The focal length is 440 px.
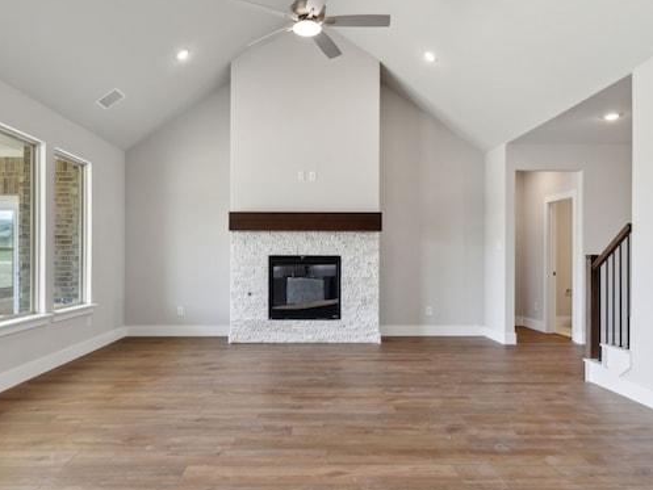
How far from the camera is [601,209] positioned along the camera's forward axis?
18.8ft

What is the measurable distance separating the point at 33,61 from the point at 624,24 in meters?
4.43

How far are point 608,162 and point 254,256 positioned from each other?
4.64 m

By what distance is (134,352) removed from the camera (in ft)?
16.0

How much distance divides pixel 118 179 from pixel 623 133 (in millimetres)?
6203

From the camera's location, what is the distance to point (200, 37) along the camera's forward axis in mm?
4671

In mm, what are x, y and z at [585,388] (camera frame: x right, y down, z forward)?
(2156, 1200, 3753)

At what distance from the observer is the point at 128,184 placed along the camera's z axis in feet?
19.5

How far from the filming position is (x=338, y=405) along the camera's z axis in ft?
10.6

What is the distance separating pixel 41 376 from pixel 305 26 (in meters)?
3.84

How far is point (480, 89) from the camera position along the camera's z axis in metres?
4.83

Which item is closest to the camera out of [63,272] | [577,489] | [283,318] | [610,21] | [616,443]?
[577,489]

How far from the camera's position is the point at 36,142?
4.03 metres

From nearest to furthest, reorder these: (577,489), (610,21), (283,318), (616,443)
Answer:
(577,489)
(616,443)
(610,21)
(283,318)

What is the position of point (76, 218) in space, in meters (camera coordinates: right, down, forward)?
(-2.90, -0.30, 4.93)

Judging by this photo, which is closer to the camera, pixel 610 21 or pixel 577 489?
pixel 577 489

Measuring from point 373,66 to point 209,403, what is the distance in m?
4.52

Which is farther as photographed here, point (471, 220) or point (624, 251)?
point (471, 220)

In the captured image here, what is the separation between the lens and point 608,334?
5123mm

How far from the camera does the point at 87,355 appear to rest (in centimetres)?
472

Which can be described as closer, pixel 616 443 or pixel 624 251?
pixel 616 443

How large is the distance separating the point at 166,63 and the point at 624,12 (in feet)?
13.4

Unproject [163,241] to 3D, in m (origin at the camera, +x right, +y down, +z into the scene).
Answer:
(-2.27, -0.05, 5.95)
